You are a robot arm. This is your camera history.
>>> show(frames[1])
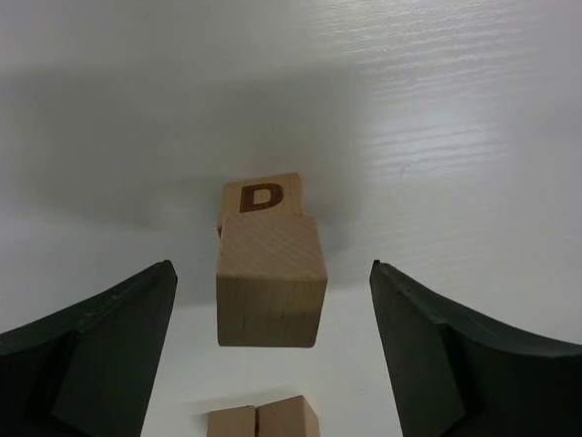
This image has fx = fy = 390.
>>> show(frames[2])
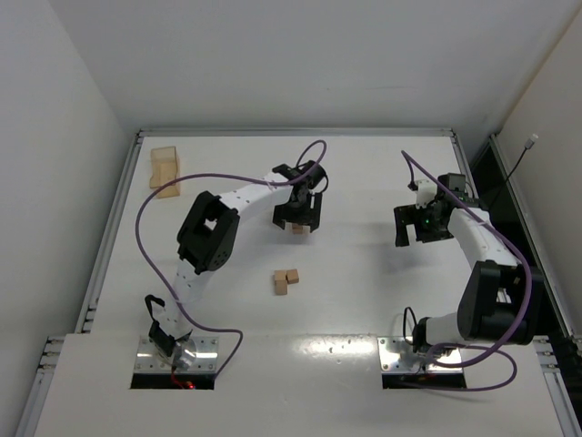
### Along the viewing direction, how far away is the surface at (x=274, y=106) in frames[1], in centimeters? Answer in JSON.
{"result_cm": 13.6}

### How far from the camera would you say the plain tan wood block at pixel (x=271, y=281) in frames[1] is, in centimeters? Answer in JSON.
{"result_cm": 10.4}

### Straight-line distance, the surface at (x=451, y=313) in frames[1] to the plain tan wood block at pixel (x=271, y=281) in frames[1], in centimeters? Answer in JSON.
{"result_cm": 4.5}

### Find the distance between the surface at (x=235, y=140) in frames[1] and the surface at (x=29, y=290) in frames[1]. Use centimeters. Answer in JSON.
{"result_cm": 12.4}

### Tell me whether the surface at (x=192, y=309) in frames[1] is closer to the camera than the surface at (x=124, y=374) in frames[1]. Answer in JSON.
{"result": false}

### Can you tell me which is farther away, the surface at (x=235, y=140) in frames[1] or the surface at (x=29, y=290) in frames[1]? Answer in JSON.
{"result": "surface at (x=29, y=290) in frames[1]"}

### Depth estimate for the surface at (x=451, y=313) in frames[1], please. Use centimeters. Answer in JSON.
{"result_cm": 9.1}

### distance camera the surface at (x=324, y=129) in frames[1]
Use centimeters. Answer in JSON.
{"result_cm": 14.2}

